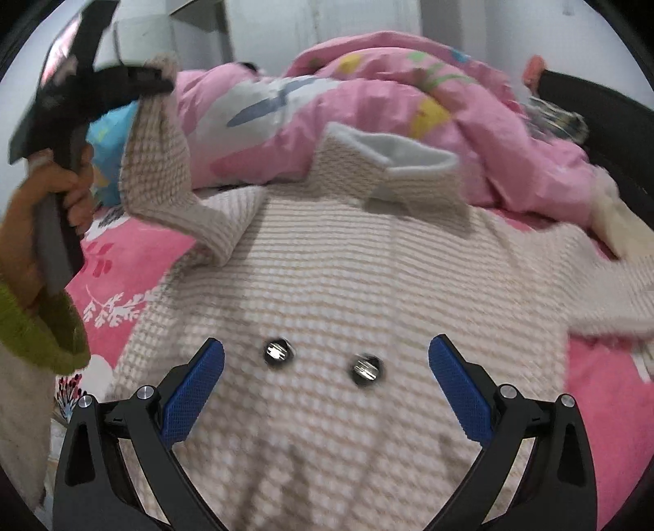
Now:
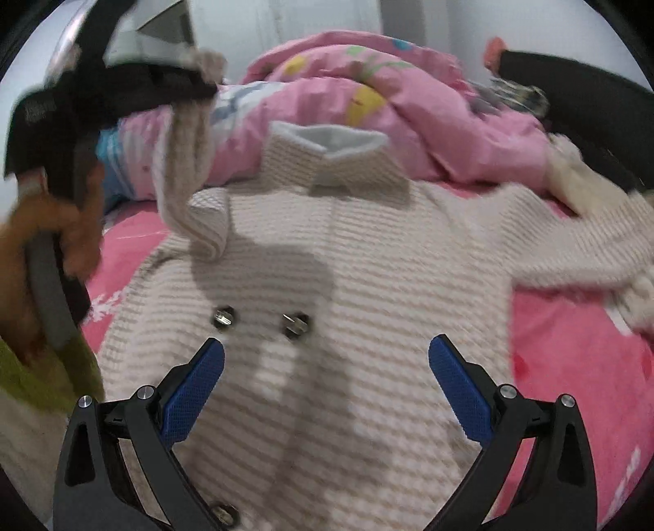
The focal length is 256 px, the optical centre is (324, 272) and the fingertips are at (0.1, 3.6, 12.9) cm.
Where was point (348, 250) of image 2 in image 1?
[411, 280]
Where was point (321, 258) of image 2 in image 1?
[384, 286]
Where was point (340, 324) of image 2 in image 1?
[409, 369]
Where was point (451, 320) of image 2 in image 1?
[514, 368]
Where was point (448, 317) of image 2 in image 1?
[511, 365]
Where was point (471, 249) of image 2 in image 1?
[533, 292]
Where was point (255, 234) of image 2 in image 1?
[305, 247]
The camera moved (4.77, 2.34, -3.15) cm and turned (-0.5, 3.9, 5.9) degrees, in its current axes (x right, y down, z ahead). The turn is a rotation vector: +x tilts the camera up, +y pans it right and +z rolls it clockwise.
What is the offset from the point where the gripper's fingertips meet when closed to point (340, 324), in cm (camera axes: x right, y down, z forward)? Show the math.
In image 1: (409, 369)
Lens distortion: too large to triangulate
Depth by eye ≈ 21.8 cm
Right of the camera = (x - centre x) · depth / focal length = (340 - 324) · 21.8 / 256 = 1.4 cm
Down from the camera = (y - centre y) · depth / focal length = (324 - 272) · 21.8 / 256 = 4.4 cm
Offset = (right, down, depth) - fingertips = (1.4, 4.4, 21.8) - (0.1, 3.6, 12.9) = (1.3, 0.8, 8.9) cm
Is that point where the fingertips would close? no
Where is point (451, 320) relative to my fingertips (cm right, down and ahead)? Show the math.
In image 1: (514, 368)
Lens distortion: too large to triangulate
Depth by eye ≈ 20.7 cm
Right of the camera ≈ 11.5 cm
Down from the camera ≈ 4.3 cm
Offset = (right, down, depth) - fingertips = (11.5, 4.3, 20.7) - (0.1, 3.6, 12.9) = (11.4, 0.7, 7.8) cm
Is that point where the fingertips would close? no
